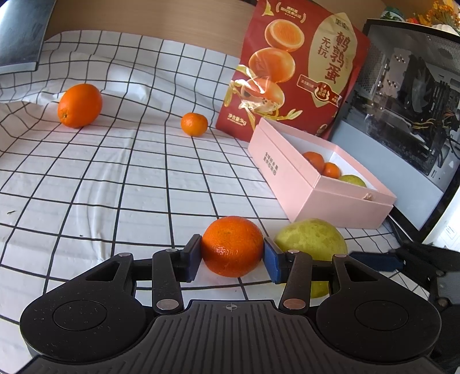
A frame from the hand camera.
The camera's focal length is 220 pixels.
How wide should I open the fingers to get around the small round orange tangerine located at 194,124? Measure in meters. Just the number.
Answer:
0.047
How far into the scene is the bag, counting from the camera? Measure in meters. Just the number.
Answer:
0.337
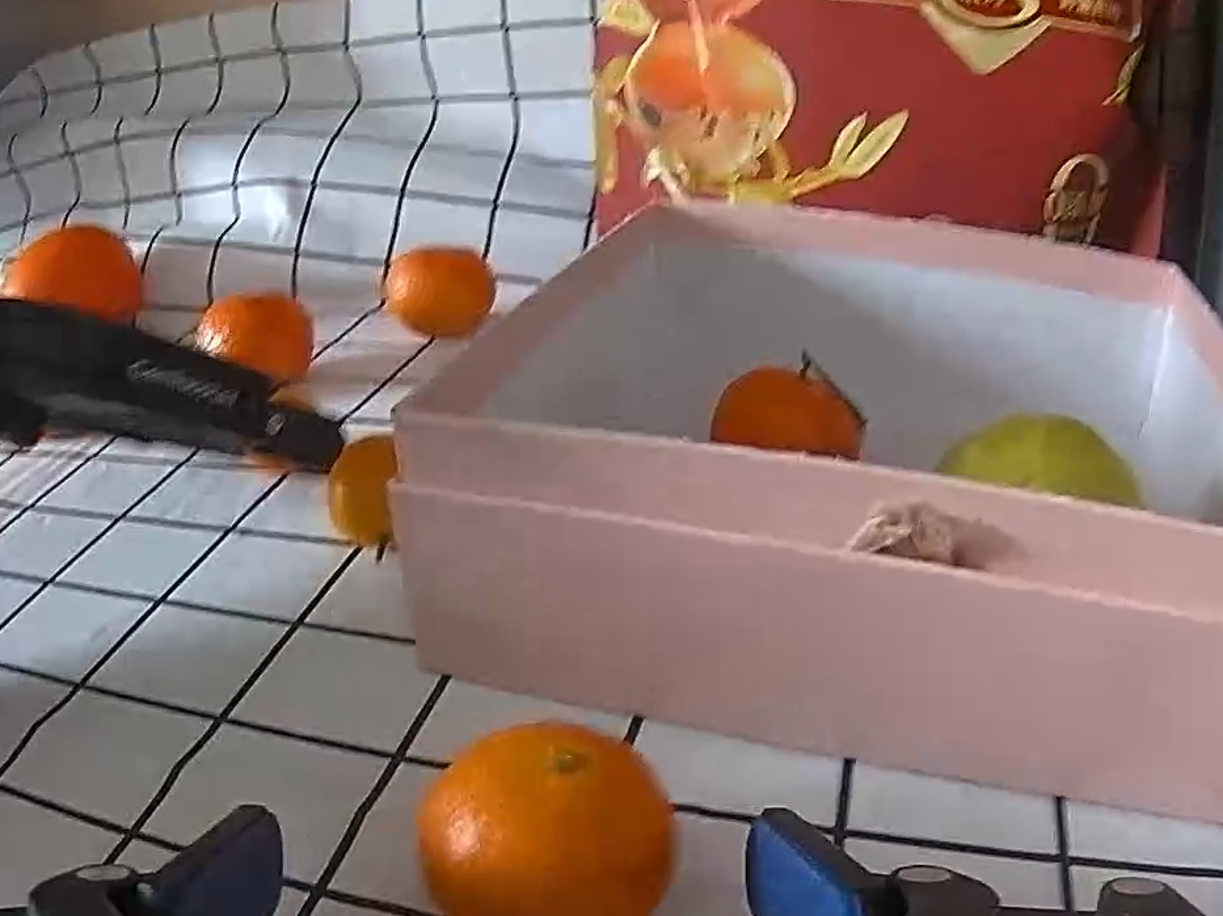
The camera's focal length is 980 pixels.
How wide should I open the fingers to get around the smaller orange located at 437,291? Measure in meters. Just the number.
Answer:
0.048
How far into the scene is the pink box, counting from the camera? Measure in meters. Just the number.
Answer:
0.192
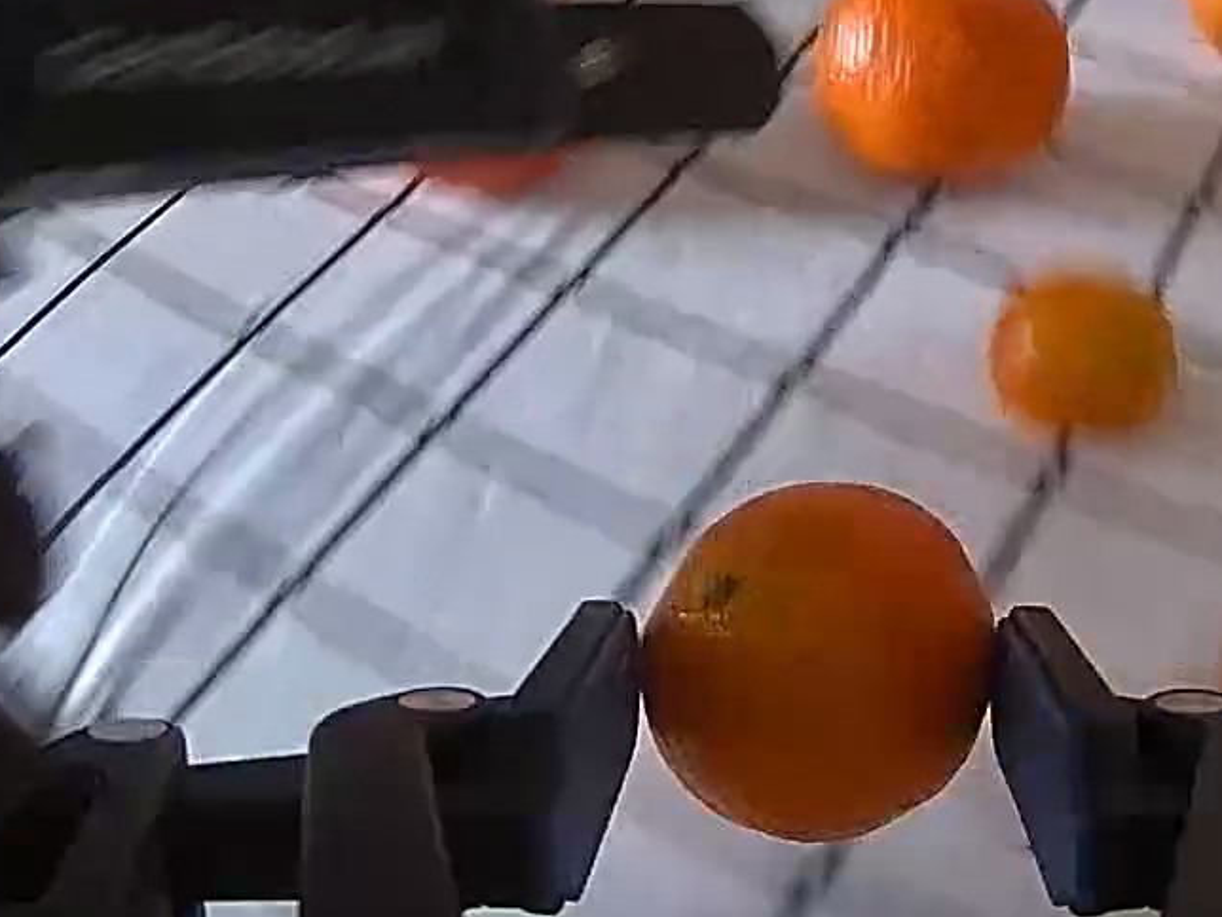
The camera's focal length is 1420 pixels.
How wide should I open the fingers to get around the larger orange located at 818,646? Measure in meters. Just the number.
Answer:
0.031
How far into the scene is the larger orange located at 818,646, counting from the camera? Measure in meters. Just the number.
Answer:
0.118
